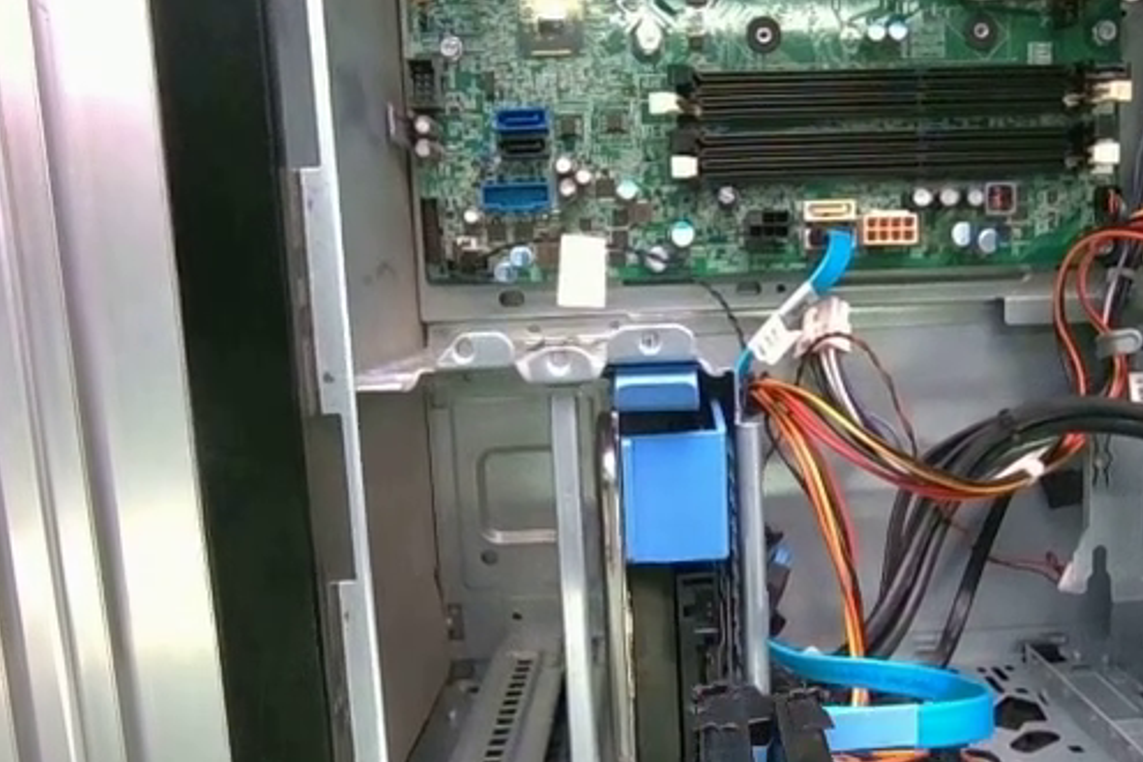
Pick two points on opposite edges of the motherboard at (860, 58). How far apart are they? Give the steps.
True size ≈ 25.0 cm
Edges: (407, 58), (1121, 58)
Size in pixels = 1121 - 407 = 714 px
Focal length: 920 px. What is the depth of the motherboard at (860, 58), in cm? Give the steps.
Depth = focal length · true size / size in pixels = 920 · 25.0 / 714 = 32.2 cm
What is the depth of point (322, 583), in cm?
17.2
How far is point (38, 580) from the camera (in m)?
0.343
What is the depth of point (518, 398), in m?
0.342
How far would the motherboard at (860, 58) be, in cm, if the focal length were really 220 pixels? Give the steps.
Depth = focal length · true size / size in pixels = 220 · 25.0 / 714 = 7.7 cm
